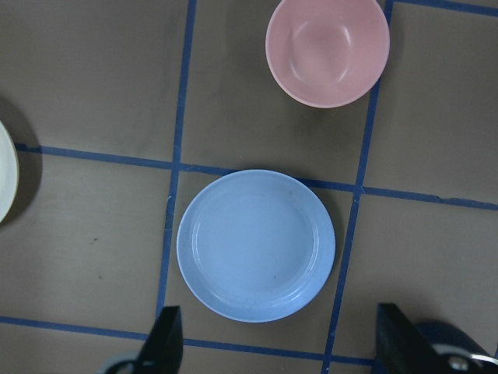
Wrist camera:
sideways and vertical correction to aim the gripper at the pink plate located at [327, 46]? right: 0.081 m, up: 0.196 m
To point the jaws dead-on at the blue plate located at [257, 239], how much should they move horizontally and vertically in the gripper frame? left: 0.004 m, down: 0.047 m
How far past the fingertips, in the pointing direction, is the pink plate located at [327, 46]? 0.301 m
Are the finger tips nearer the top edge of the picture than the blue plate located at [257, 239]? no
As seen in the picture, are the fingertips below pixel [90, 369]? no
